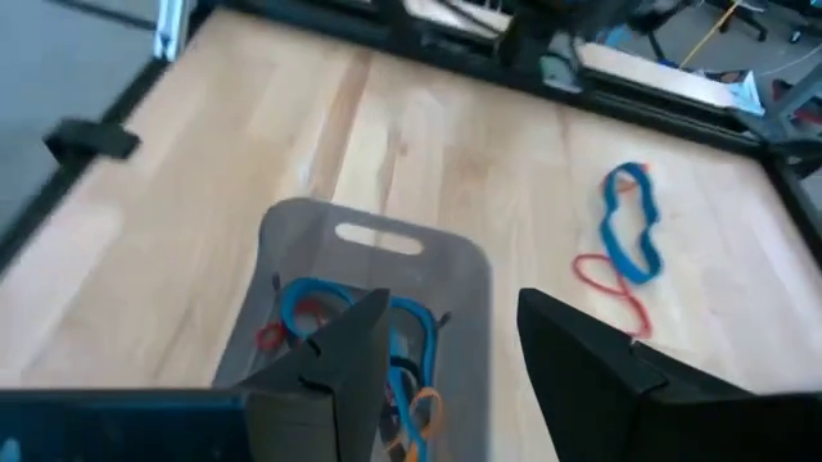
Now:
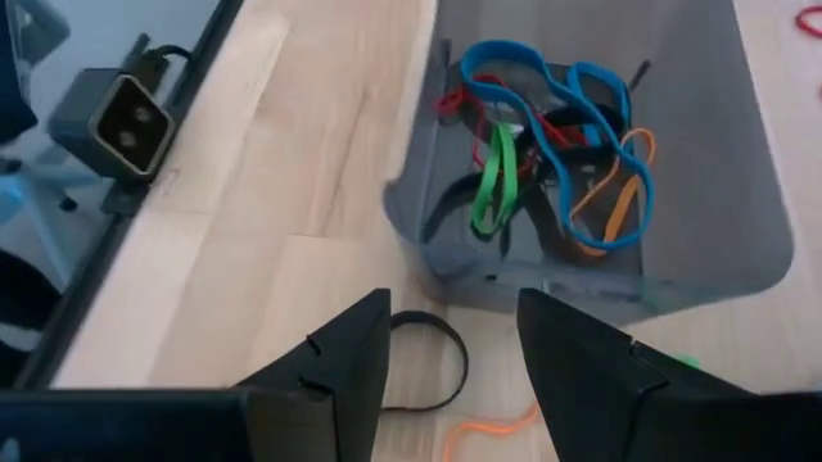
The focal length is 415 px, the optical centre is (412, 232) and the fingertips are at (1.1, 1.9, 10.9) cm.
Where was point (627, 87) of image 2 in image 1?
[435, 325]
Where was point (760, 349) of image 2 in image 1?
out of view
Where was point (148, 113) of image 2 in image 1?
out of view
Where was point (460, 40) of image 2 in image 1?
[291, 270]
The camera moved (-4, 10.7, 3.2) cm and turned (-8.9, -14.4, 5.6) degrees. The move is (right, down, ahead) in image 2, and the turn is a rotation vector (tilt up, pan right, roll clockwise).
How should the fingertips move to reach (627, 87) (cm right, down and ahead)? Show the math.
In image 1: (435, 325)
Lens distortion: small
With the camera's turn undone = (435, 325) rotated by (8.9, 14.4, -5.6) degrees = (548, 254)
Shift in y = 254 − 87 = 167 px
Pixels from centre = 254 − 232 = 22 px
Depth = (focal length × move down − pixels from centre × move ahead) ÷ shift = (415 × 10.7 − 22 × 3.2) ÷ 167 = (4440.5 − 70.4) ÷ 167 = 4370.1 ÷ 167 = 26.2 cm
Right of the camera = (x − centre x) × depth ÷ focal length = (627 − 412) × 26.2 ÷ 415 = 13.6 cm
Down from the camera = (y − centre y) × depth ÷ focal length = (87 − 232) × 26.2 ÷ 415 = -9.2 cm
From the fingertips = (right, down, depth) − fingertips = (13.6, -9.2, 26.2) − (1.1, 1.9, 10.9) = (12.5, -11.1, 15.3) cm
Between the fingers? no
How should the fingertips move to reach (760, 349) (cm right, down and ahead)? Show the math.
In image 1: out of view, so can't triangulate
Depth by eye ≈ 19.4 cm
Right of the camera ≈ 16.5 cm
Down from the camera ≈ 5.6 cm
From the fingertips = (right, down, depth) − fingertips = (16.5, 5.6, 19.4) − (1.1, 1.9, 10.9) = (15.4, 3.7, 8.5) cm
Between the fingers? no
